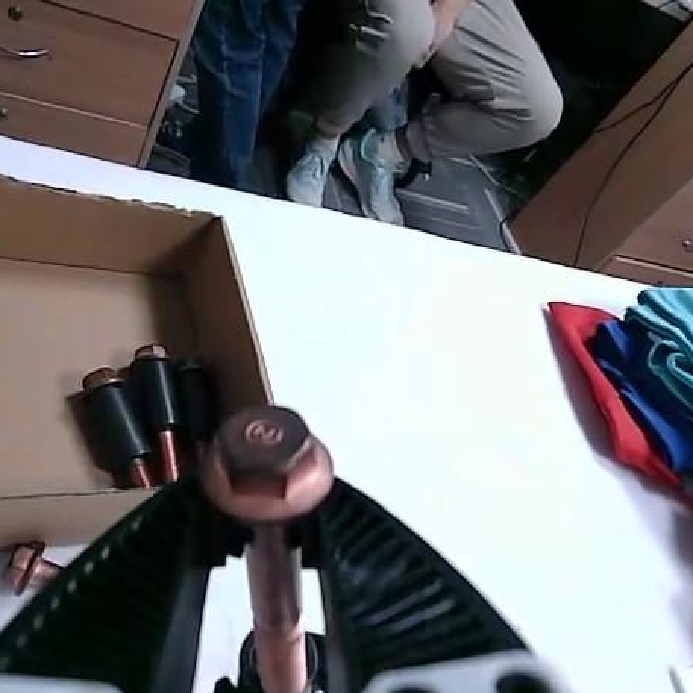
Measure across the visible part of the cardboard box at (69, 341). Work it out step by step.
Actual size: about 16.2 cm
Endpoints: (56, 544), (79, 194)
Size in pixels = sqrt((79 - 56)^2 + (544 - 194)^2) = 351 px
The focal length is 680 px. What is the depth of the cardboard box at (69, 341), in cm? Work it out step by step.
Distance from the camera = focal length * actual size / size in pixels = 680 * 16.2 / 351 = 31.4 cm
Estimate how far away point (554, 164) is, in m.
2.349
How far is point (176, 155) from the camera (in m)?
1.499
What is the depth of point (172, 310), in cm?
37.6
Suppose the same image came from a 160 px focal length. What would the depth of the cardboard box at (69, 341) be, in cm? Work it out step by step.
Distance from the camera = focal length * actual size / size in pixels = 160 * 16.2 / 351 = 7.4 cm
